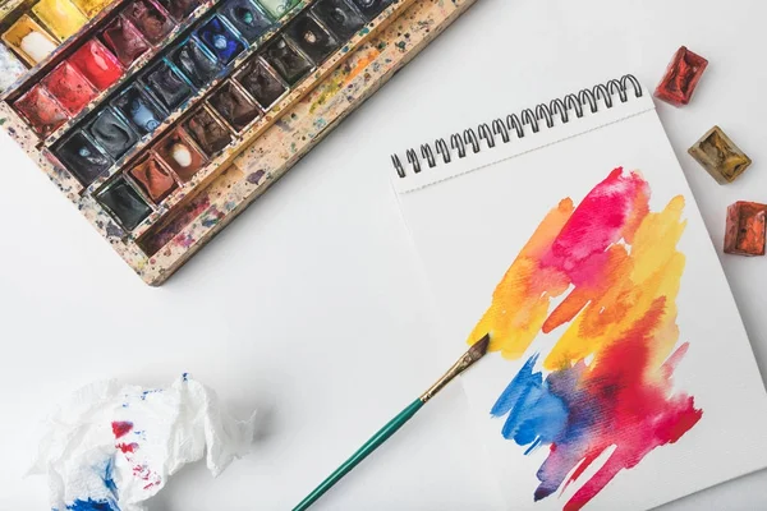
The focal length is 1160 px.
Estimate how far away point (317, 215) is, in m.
0.64
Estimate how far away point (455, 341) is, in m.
0.63
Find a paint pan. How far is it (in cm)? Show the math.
Pixel: (82, 157)
Endpoints: (60, 141), (104, 173)
Size in the image = sqrt((104 - 60)^2 + (173 - 141)^2) = 54 px
Actual size ≈ 2.9 cm
Distance from the camera = focal length * actual size / size in the image = 1160 * 2.9 / 54 = 62.3 cm
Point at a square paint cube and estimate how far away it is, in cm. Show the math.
Pixel: (720, 156)
Endpoints: (699, 139), (742, 173)
Size in the image = sqrt((742 - 699)^2 + (173 - 139)^2) = 55 px
Actual size ≈ 3.0 cm
Distance from the camera = focal length * actual size / size in the image = 1160 * 3.0 / 55 = 63.3 cm
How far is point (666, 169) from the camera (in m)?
0.63
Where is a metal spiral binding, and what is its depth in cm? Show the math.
Pixel: (519, 123)
Endpoints: (394, 166), (639, 84)
Size in the image = sqrt((639 - 394)^2 + (166 - 84)^2) = 258 px
Actual size ≈ 14.2 cm
Distance from the camera = focal length * actual size / size in the image = 1160 * 14.2 / 258 = 63.8 cm
